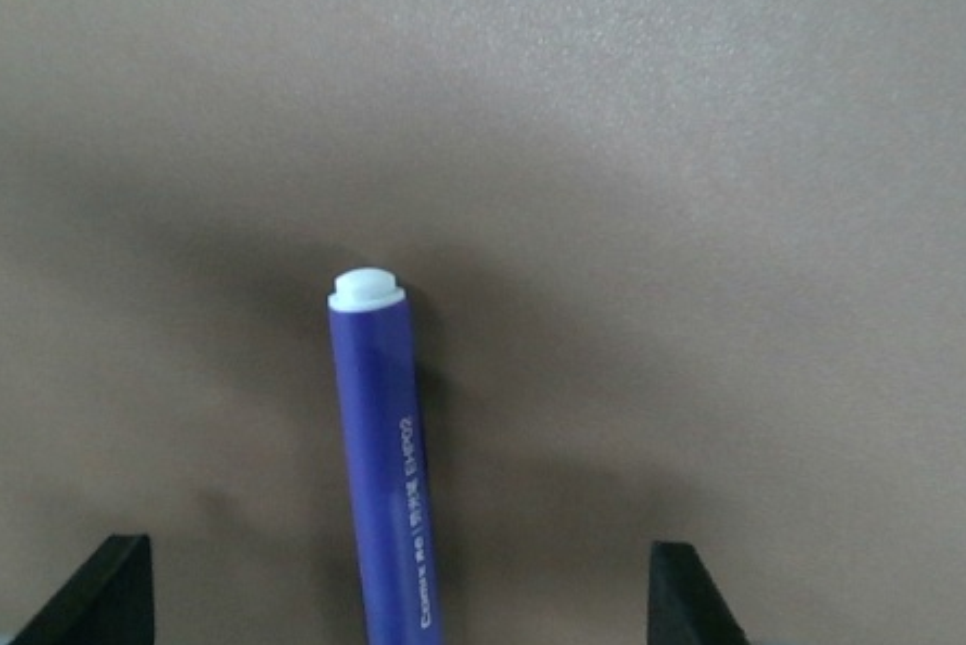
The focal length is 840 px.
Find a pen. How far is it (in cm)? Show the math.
Location: (370, 309)
Opposite edges: (355, 516), (428, 508)
Span in pixels = √((428 - 355)² + (516 - 508)²) = 73 px
True span ≈ 1.5 cm
Depth = focal length × true span / span in pixels = 840 × 1.5 / 73 = 17.3 cm
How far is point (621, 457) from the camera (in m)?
0.174
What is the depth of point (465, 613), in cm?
18.1
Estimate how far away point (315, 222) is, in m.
0.168
